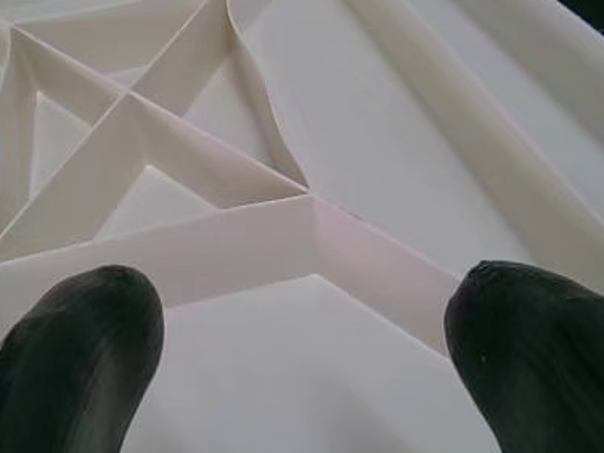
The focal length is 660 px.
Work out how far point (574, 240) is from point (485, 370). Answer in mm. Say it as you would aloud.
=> Ninety-eight millimetres
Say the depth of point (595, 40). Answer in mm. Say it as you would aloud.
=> Two hundred twenty-one millimetres
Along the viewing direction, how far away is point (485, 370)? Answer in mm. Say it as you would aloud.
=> Ninety millimetres
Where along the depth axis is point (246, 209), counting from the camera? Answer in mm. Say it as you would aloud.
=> One hundred seventy-one millimetres
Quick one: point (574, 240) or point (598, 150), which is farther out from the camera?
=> Point (598, 150)
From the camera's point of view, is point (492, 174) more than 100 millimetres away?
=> Yes
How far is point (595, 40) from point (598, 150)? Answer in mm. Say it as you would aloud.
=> Thirty-six millimetres
